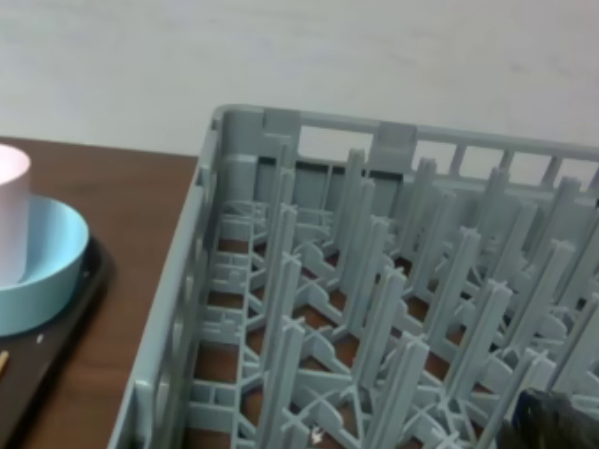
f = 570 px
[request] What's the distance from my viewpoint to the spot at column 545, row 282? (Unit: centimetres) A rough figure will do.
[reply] About 39 cm.
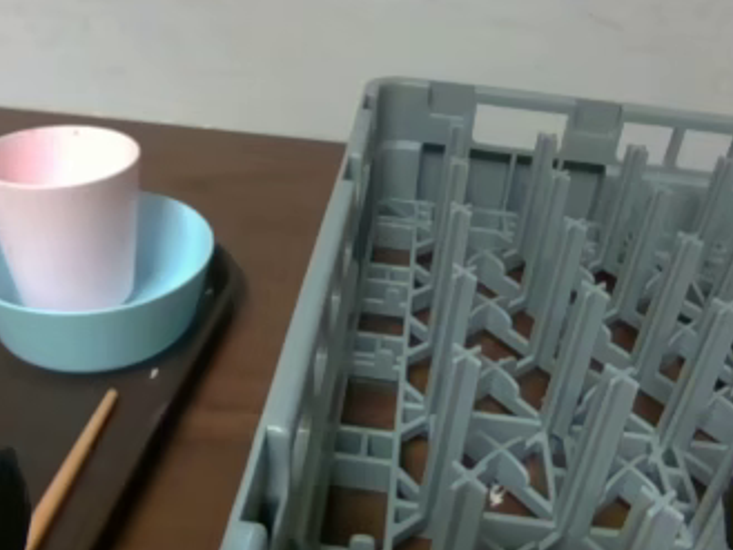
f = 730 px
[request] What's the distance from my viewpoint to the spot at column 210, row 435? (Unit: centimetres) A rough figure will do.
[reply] About 32 cm.
